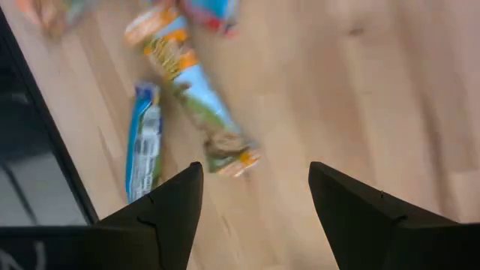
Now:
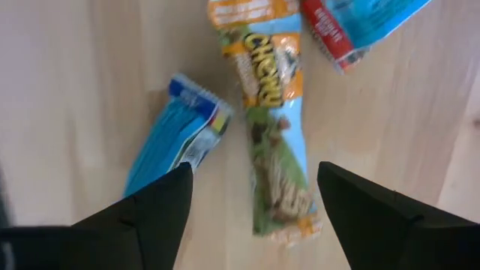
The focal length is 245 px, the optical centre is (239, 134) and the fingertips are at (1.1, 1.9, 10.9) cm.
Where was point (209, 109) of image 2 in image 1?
[149, 94]
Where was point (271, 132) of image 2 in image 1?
[180, 93]
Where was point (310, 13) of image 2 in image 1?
[189, 12]
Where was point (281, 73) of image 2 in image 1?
[174, 54]
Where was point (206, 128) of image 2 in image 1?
[152, 105]
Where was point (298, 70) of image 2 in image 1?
[188, 49]
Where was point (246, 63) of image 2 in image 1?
[154, 57]
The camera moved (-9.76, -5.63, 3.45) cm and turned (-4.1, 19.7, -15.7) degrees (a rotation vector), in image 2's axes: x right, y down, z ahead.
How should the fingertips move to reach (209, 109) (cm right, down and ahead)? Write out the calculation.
In image 1: (149, 94)
Lens distortion: small
With the camera's turn undone = (149, 94) rotated by (4.1, -19.7, 15.7) degrees = (54, 23)
Parallax in x = 54 − 209 = -155 px
Pixels from centre = 54 − 239 = -185 px
Depth = (focal length × move right − pixels from centre × move ahead) / parallax = (245 × (-9.76) − (-185) × 3.45) / (-155) = (-2391.2 − (-638.25)) / (-155) = -1752.95 / (-155) = 11.3 cm
Right of the camera = (x − centre x) × depth / focal length = (209 − 239) × 11.3 / 245 = -1.4 cm
Down from the camera = (y − centre y) × depth / focal length = (109 − 134) × 11.3 / 245 = -1.2 cm
From the fingertips = (right, down, depth) − fingertips = (-1.4, -1.2, 11.3) − (1.1, 1.9, 10.9) = (-2.5, -3.1, 0.4) cm
Between the fingers? no
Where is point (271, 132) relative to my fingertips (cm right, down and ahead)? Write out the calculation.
In image 1: (180, 93)
Lens distortion: small
With the camera's turn undone = (180, 93) rotated by (4.1, -19.7, 15.7) degrees = (97, 37)
Parallax in x = 97 − 271 = -174 px
Pixels from centre = 97 − 239 = -142 px
Depth = (focal length × move right − pixels from centre × move ahead) / parallax = (245 × (-9.76) − (-142) × 3.45) / (-174) = (-2391.2 − (-489.9)) / (-174) = -1901.3 / (-174) = 10.9 cm
Right of the camera = (x − centre x) × depth / focal length = (271 − 239) × 10.9 / 245 = 1.4 cm
Down from the camera = (y − centre y) × depth / focal length = (132 − 134) × 10.9 / 245 = -0.1 cm
From the fingertips = (right, down, depth) − fingertips = (1.4, -0.1, 10.9) − (1.1, 1.9, 10.9) = (0.3, -2.0, 0.0) cm
Between the fingers? no
